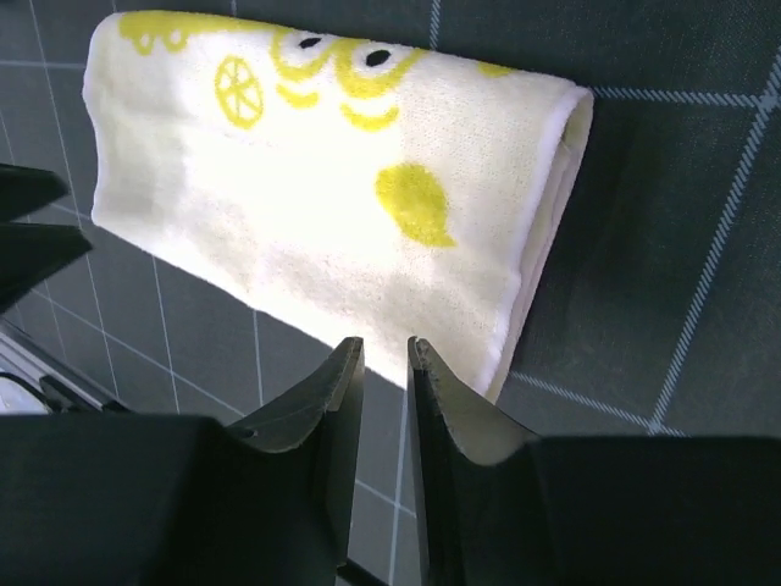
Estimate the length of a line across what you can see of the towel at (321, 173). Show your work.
Physical span ≈ 12.2 cm
Endpoints: (290, 323), (349, 39)
Span in the image = √((349 - 290)² + (323 - 39)²) = 290 px
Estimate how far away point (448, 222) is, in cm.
16.7
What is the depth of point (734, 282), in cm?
14.1
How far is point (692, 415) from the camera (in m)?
0.16
